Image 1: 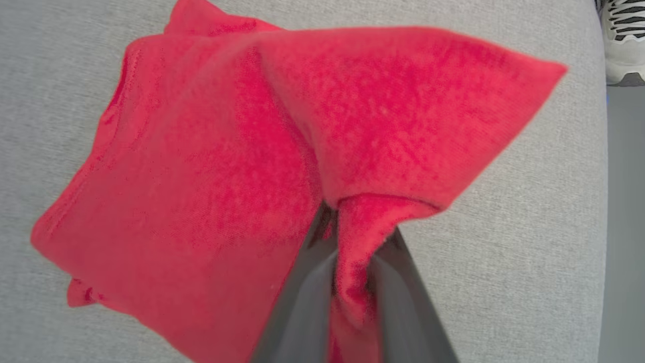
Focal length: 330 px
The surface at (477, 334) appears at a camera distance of 21.9 cm.
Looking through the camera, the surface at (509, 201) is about 23.7 cm away.
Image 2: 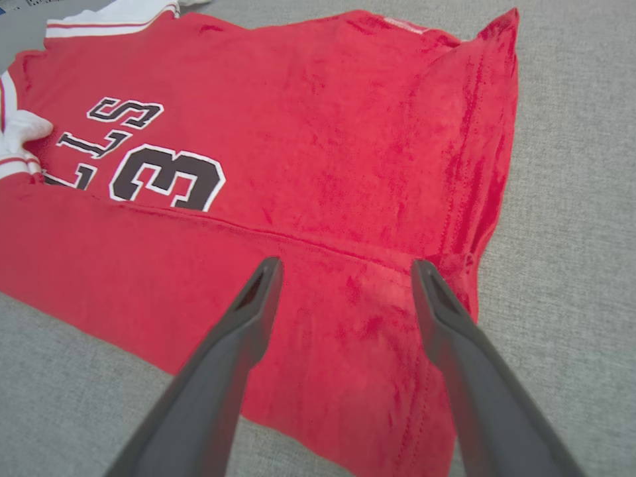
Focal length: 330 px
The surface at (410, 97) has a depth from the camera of 18.6 cm.
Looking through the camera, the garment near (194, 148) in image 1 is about 16.8 cm away.
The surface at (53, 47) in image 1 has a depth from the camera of 21.4 cm.
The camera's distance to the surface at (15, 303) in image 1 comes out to 19.6 cm.
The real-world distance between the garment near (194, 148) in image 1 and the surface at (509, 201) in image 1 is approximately 21.7 cm.
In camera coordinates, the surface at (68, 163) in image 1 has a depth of 20.5 cm.
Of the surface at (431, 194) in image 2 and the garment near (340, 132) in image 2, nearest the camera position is the surface at (431, 194) in image 2.
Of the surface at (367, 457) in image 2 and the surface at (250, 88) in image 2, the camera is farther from the surface at (250, 88) in image 2.
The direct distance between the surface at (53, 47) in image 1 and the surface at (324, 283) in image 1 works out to 25.1 cm.
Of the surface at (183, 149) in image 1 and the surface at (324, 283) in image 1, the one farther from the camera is the surface at (183, 149) in image 1.
